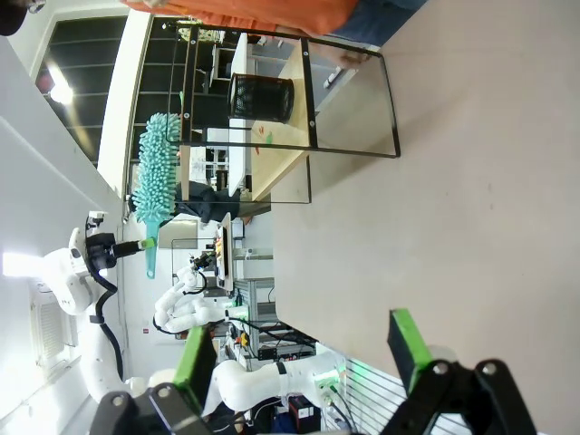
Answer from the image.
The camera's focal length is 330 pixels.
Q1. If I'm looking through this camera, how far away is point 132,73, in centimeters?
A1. I'd say 509.8 cm.

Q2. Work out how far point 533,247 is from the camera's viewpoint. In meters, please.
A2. 0.281 m.

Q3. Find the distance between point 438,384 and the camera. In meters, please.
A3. Roughly 0.085 m from the viewpoint.

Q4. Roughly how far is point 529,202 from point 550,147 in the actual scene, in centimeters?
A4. Close to 6.5 cm.

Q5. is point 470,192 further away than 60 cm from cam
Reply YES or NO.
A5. NO

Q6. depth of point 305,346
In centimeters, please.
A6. It's roughly 240.5 cm from the lens.

